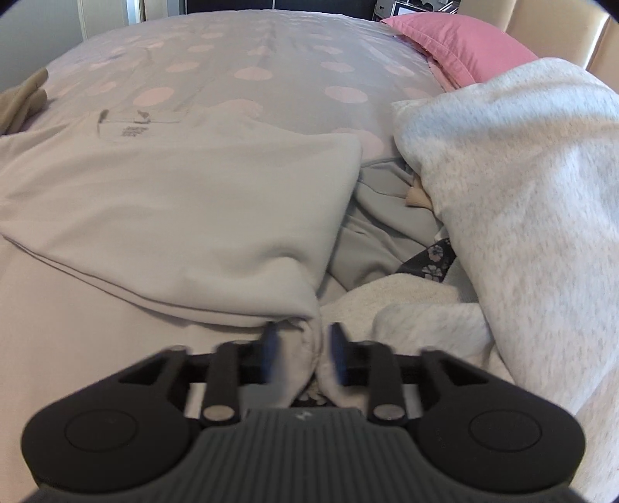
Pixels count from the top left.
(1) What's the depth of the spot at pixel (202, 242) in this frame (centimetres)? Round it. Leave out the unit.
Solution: 19
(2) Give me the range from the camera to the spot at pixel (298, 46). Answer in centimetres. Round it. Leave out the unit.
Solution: 57
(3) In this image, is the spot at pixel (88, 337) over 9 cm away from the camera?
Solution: Yes.
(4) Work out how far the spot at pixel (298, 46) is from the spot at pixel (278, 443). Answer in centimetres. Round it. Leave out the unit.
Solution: 78
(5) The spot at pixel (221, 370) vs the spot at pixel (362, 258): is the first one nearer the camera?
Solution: Yes.
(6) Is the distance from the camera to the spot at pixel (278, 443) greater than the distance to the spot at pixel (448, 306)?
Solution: No.
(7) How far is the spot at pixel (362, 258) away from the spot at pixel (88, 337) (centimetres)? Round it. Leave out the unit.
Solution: 23
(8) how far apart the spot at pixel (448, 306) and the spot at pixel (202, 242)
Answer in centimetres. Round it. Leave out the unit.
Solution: 16
